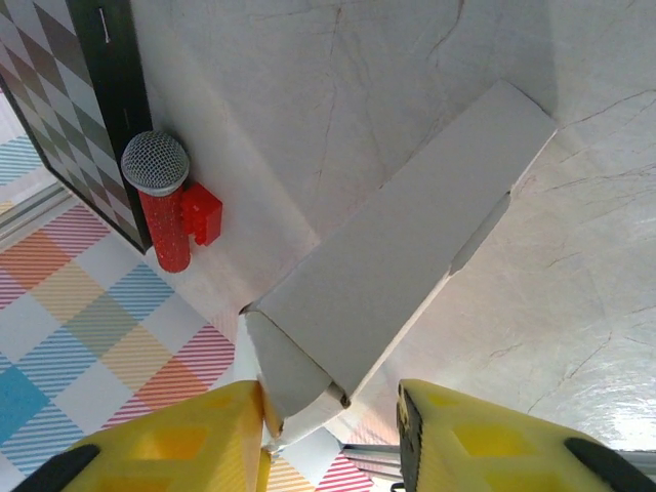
Would cropping away the right half of this picture keep the part of the checkerboard at pixel (62, 92) in view? yes
Does the red microphone at pixel (164, 200) fall inside the right half of the frame? no
